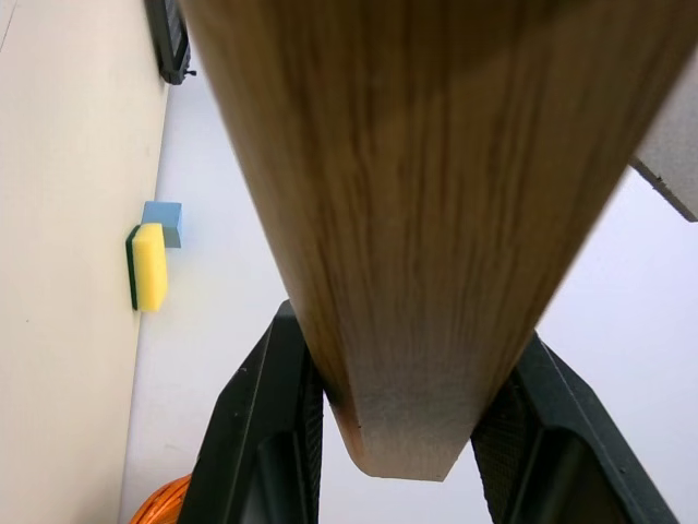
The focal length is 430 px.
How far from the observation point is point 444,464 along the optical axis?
9.2 centimetres

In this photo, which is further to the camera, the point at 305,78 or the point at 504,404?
the point at 504,404

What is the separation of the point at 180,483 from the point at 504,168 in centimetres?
51.7

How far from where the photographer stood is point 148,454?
19.93 inches

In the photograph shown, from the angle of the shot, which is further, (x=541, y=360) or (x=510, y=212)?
(x=541, y=360)

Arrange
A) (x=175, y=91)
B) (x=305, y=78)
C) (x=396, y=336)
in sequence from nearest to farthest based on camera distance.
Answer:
(x=305, y=78) < (x=396, y=336) < (x=175, y=91)

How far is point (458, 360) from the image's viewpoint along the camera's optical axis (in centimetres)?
5.9

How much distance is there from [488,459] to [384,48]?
6.6 cm

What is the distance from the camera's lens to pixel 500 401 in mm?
66

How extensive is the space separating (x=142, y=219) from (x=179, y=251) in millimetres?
60

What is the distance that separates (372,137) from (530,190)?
0.016 m

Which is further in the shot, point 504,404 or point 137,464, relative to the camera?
point 137,464

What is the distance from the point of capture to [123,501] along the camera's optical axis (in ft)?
1.614

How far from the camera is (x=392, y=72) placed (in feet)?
0.110

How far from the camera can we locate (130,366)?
19.80 inches

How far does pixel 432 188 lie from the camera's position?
0.133 ft

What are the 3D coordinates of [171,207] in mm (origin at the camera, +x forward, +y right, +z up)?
(528, -214, 65)

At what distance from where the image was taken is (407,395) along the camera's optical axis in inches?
2.58

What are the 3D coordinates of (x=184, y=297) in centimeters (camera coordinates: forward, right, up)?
(53.5, -20.0, -4.6)

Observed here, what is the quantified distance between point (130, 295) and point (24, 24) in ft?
0.945

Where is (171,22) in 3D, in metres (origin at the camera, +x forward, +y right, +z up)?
(0.501, -0.204, 0.281)

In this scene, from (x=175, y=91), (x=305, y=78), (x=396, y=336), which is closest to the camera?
(x=305, y=78)

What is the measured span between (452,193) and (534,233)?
11mm
